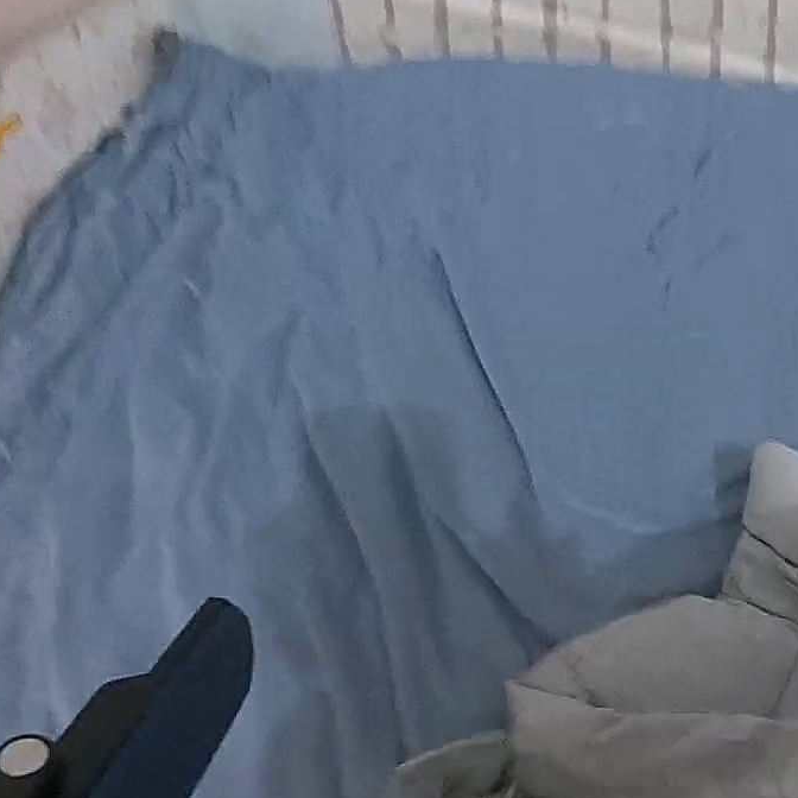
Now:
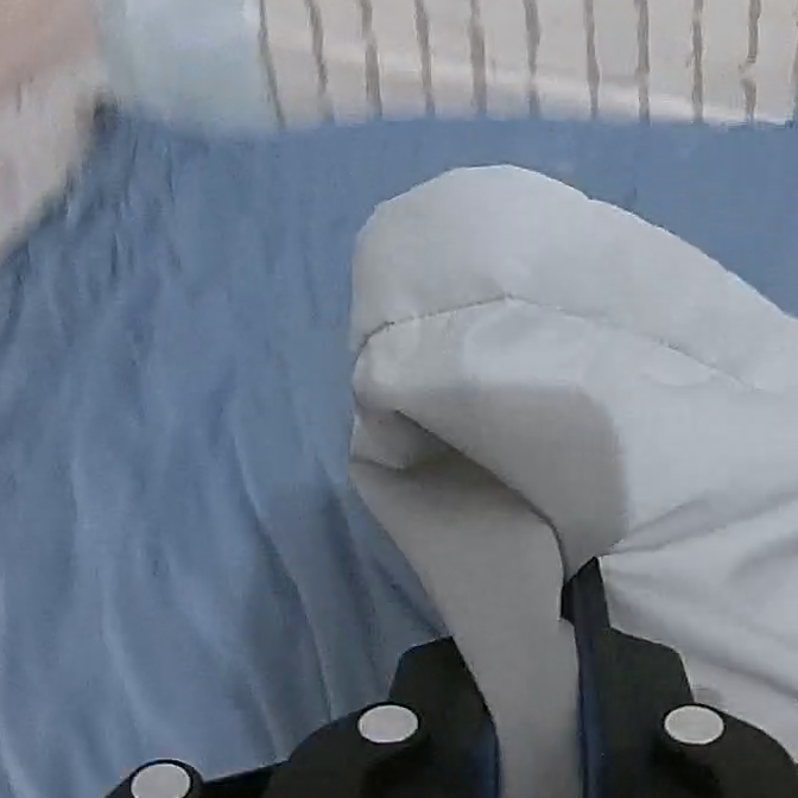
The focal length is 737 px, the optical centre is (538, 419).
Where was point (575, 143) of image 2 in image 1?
[645, 92]
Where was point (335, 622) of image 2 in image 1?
[397, 577]
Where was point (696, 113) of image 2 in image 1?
[767, 73]
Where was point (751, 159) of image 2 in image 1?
out of view
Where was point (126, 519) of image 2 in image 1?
[185, 462]
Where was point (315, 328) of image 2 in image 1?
[380, 272]
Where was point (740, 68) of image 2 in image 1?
out of view
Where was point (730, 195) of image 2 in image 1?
out of view
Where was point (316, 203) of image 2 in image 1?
[381, 143]
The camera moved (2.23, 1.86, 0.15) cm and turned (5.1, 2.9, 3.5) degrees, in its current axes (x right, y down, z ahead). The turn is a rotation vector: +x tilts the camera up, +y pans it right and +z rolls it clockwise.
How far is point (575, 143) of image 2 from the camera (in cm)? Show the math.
Match in image 1: (645, 92)
Lens distortion: too large to triangulate
Depth by eye ~ 98.1 cm
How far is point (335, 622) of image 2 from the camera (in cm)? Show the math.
Match in image 1: (397, 577)
Lens distortion: too large to triangulate
Depth by eye ~ 43.9 cm
